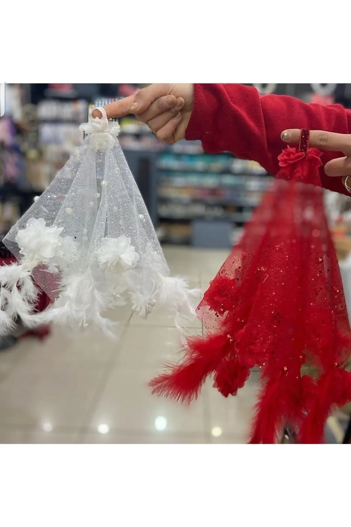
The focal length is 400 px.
Q: The red fabric flower at [297, 156] length (cm)?
A: Around 5.0 centimeters
Q: How far should the jaws open to grab the white fabric flower at [38, 241] (cm)?
A: Around 5.3 centimeters
Q: How far into the scene is the white fabric flower at [38, 241], counting from the camera (cm)?
A: Around 49.0 centimeters
Q: Tell me how far it is between the white fabric flower at [38, 241] and the red fabric flower at [297, 156]. Answer in cm.
A: Around 32.2 centimeters
